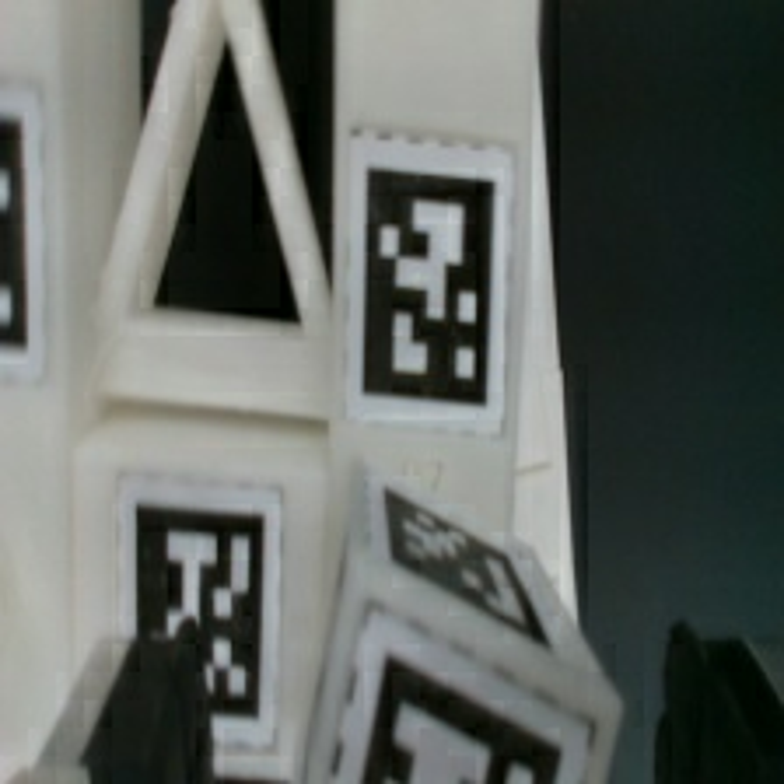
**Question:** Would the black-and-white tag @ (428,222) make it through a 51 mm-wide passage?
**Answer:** yes

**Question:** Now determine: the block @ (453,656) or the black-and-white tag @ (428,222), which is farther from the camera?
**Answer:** the black-and-white tag

